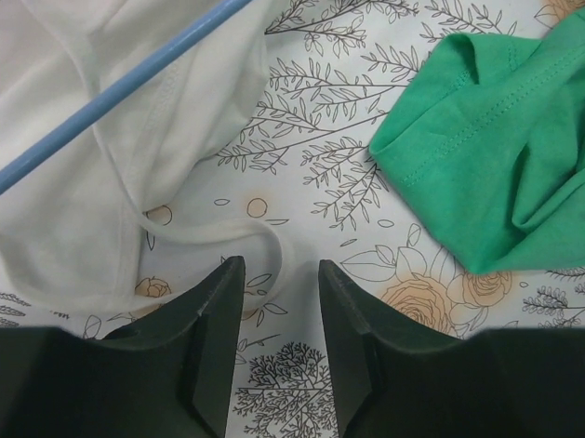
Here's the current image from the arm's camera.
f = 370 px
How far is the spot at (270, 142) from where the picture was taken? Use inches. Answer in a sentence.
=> The depth is 5.9 inches.
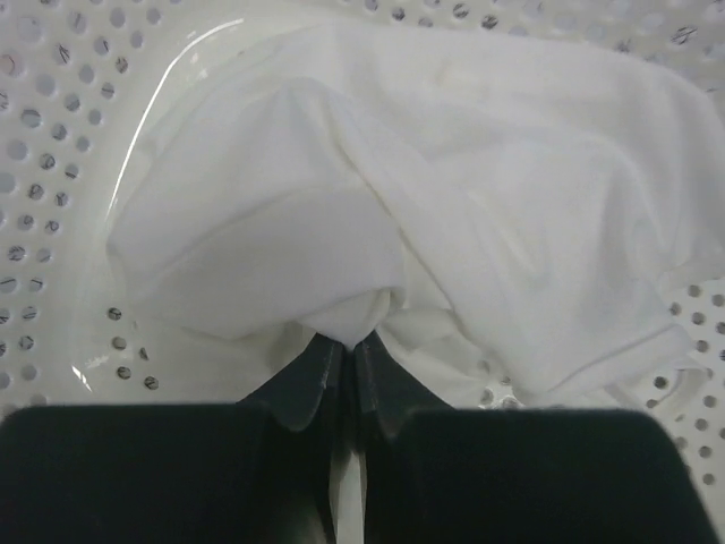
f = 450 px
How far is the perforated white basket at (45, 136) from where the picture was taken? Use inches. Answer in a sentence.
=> The depth is 5.9 inches.
